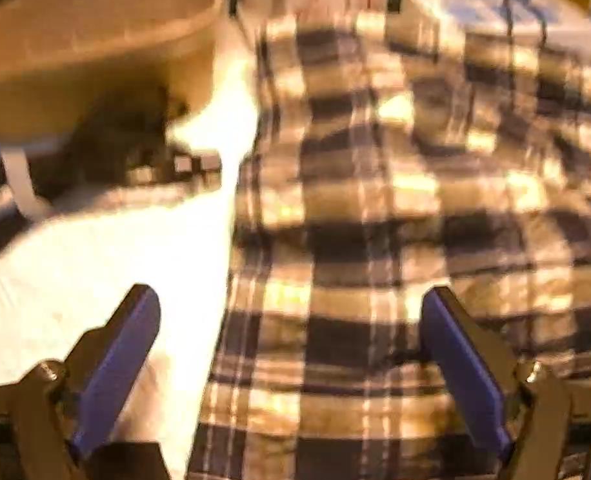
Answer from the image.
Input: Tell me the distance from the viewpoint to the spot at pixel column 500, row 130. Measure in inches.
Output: Looks like 6.6 in.
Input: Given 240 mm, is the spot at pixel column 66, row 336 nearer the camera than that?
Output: yep
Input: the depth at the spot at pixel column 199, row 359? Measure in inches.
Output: 5.3 in or so.
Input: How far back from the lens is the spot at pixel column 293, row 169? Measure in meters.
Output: 0.155 m from the camera.
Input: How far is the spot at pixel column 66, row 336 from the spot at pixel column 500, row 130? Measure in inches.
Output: It comes to 8.3 in.
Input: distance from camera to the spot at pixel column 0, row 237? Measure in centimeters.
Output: The camera is 15.3 cm from the spot at pixel column 0, row 237.
